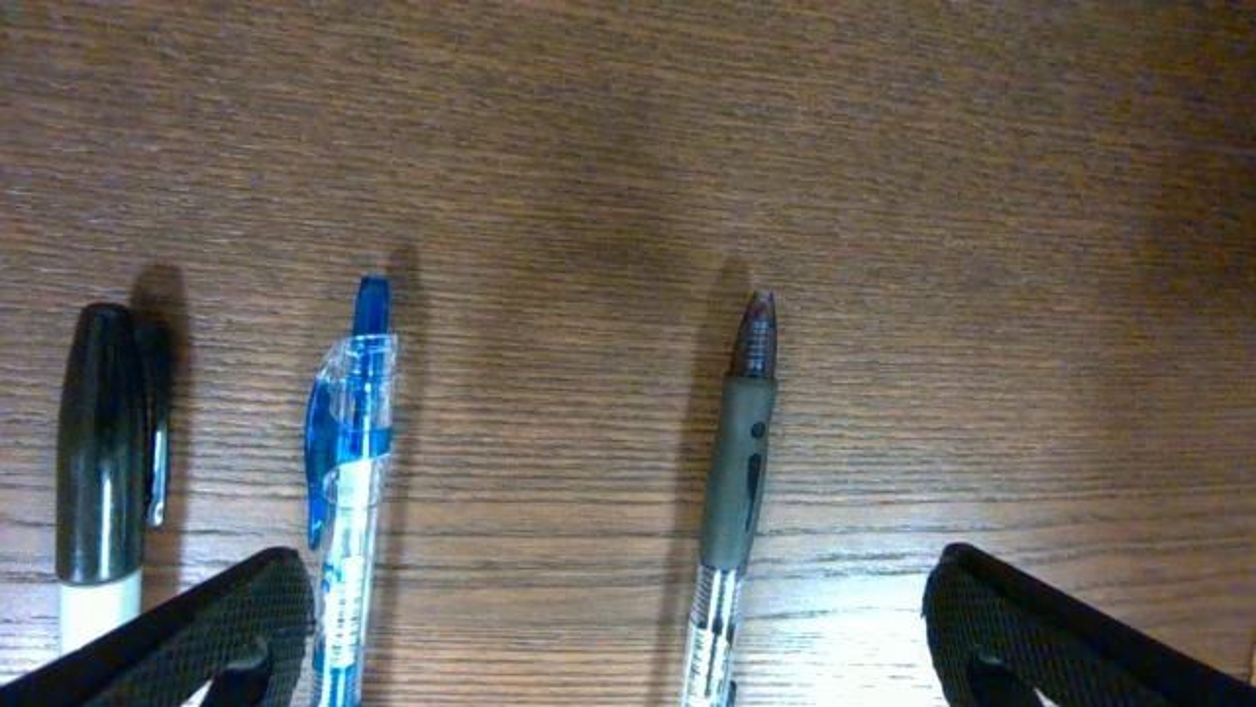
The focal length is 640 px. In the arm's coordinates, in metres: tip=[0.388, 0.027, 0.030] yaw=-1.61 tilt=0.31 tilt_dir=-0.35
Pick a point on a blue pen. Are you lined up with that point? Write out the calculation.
Blue pen: at (350, 399)
Spot straight below the gripper: (606, 484)
Offset right in the image ≈ -0.048 m
Offset up in the image ≈ 0.021 m
Image right, in the arm's axes = (cos(yaw), sin(yaw)) = (cos(-1.61), sin(-1.61)) = (-0.039, -0.999)
Image up, in the arm's axes = (-sin(yaw), cos(yaw)) = (0.999, -0.039)
Move = offset right * image right + offset up * image up = -0.048 * (-0.039, -0.999) + 0.021 * (0.999, -0.039) = (0.023, 0.047) m
Goal = tip + move = (0.388, 0.027) + (0.023, 0.047) = (0.411, 0.074) m
Length of the move = sqrt(0.023^2 + 0.047^2) = 0.052 m
Lined up (within 0.02 m)? 0.052 >= 0.02, so no
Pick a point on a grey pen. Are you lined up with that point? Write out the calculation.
Grey pen: at (738, 462)
Spot straight below the gripper: (606, 484)
Offset right in the image ≈ 0.025 m
Offset up in the image ≈ 0.007 m
Image right, in the arm's axes = (cos(yaw), sin(yaw)) = (cos(-1.61), sin(-1.61)) = (-0.039, -0.999)
Image up, in the arm's axes = (-sin(yaw), cos(yaw)) = (0.999, -0.039)
Move = offset right * image right + offset up * image up = 0.025 * (-0.039, -0.999) + 0.007 * (0.999, -0.039) = (0.006, -0.025) m
Goal = tip + move = (0.388, 0.027) + (0.006, -0.025) = (0.394, 0.002) m
Length of the move = sqrt(0.006^2 + (-0.025)^2) = 0.026 m
Lined up (within 0.02 m)? 0.026 >= 0.02, so no
